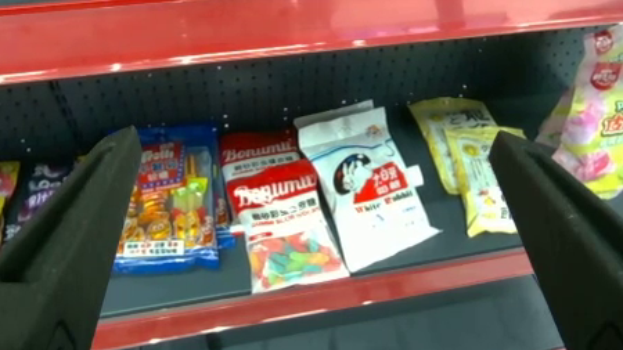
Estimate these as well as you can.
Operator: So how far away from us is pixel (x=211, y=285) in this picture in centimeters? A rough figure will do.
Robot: 57 cm.
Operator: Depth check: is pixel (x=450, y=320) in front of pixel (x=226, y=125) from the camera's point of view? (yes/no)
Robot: No.
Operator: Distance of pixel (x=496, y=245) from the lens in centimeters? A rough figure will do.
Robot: 64 cm.
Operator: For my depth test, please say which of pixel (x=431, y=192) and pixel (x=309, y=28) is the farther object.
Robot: Pixel (x=431, y=192).
